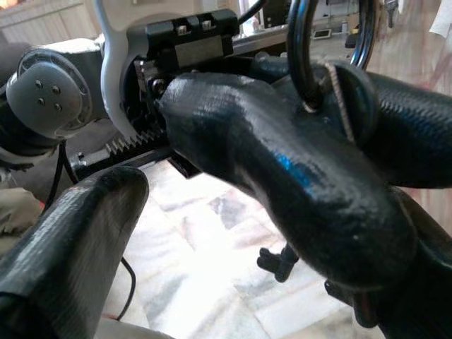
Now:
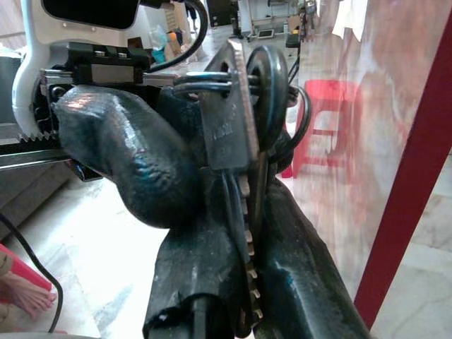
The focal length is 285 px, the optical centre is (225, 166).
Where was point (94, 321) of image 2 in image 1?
[144, 311]
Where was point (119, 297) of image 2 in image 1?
[167, 291]
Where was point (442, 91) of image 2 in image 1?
out of view
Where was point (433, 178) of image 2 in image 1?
out of view
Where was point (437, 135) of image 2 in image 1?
out of view
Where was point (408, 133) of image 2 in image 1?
out of view
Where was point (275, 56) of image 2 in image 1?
moved
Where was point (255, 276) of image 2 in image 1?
moved
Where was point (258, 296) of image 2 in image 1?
moved
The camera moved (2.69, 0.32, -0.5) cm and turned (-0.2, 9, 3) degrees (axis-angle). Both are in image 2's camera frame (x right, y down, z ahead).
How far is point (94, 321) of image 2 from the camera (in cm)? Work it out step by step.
Same point in image 1: (144, 311)
Lens distortion: small
With the camera's turn undone = (144, 311) rotated by (0.2, -9, -3) degrees = (102, 324)
Parallax in x = 102 − 94 = 8 px, too small to triangulate
Depth ≈ 92.5 cm
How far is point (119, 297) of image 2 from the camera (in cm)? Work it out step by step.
Same point in image 1: (167, 291)
Lens distortion: small
With the camera's turn undone = (167, 291) rotated by (0.2, -9, -3) degrees = (126, 299)
Parallax in x = 126 − 119 = 7 px, too small to triangulate
Depth ≈ 97.0 cm
